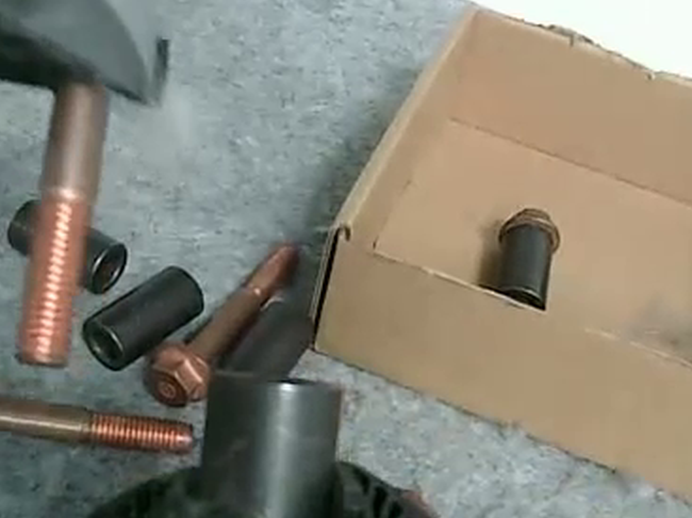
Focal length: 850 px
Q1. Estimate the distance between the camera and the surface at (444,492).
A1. 0.237 metres

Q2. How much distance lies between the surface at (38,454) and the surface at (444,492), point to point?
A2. 0.112 metres

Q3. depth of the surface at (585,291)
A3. 0.309 metres

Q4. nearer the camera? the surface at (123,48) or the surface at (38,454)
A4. the surface at (123,48)

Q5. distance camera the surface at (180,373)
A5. 0.233 metres

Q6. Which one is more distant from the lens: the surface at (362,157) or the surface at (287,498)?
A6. the surface at (362,157)

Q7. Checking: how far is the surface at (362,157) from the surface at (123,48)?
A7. 0.215 metres

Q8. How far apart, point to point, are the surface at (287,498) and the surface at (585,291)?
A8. 0.229 metres

